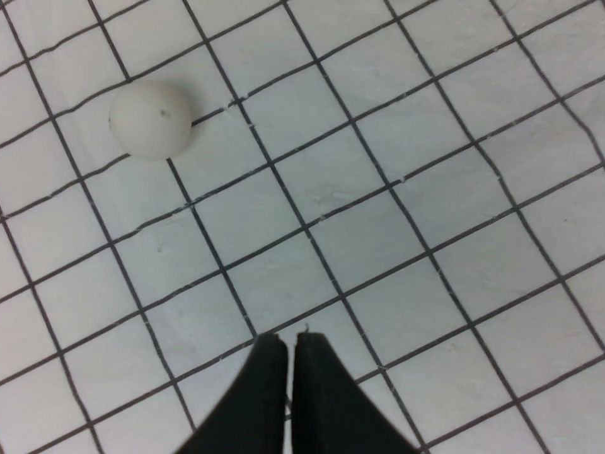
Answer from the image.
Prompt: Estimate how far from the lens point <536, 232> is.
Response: I'd say 0.278 m.

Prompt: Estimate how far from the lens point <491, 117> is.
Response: I'd say 0.291 m.

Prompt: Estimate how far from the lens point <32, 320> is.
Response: I'd say 0.286 m.

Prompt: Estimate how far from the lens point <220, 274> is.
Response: I'd say 0.284 m.

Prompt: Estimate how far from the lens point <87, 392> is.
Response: I'd say 0.277 m.

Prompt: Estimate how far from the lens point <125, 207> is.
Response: I'd say 0.294 m.

